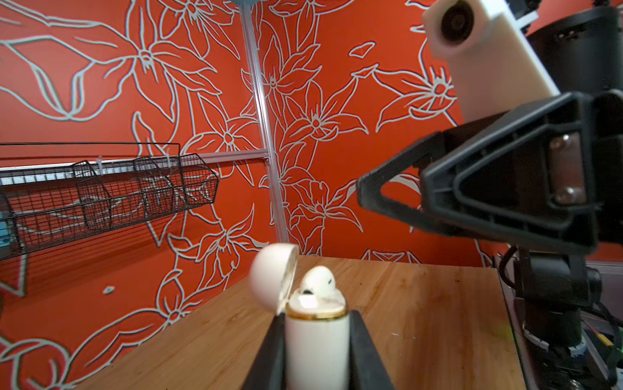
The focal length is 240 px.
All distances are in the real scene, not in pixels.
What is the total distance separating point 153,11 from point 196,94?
8.58 inches

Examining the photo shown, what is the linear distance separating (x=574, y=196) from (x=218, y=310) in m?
0.719

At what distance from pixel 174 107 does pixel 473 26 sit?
0.759 m

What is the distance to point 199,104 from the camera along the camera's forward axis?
0.758 metres

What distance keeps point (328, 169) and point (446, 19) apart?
745mm

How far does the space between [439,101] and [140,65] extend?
2.656 feet

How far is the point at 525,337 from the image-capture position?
38.3 centimetres

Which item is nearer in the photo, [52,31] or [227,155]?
[52,31]

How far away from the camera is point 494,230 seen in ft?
0.311

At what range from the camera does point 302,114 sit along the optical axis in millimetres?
894

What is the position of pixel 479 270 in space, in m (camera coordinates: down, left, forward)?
(0.176, -0.422, 0.599)

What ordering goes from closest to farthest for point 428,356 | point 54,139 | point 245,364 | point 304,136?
point 428,356
point 245,364
point 54,139
point 304,136

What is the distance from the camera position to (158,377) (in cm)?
46.1

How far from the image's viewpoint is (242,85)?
35.92 inches

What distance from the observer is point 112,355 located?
0.553 m

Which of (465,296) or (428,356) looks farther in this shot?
(465,296)

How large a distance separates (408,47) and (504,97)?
652 millimetres

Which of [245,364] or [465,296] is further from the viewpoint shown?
[465,296]

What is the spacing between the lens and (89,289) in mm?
527

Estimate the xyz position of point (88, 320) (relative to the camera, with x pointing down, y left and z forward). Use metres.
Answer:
(0.248, 0.475, 0.523)

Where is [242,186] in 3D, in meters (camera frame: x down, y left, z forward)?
(-0.030, 0.257, 0.892)

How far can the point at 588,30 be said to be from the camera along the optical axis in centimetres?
15.1

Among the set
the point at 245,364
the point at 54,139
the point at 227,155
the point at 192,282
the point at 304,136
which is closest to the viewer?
the point at 245,364
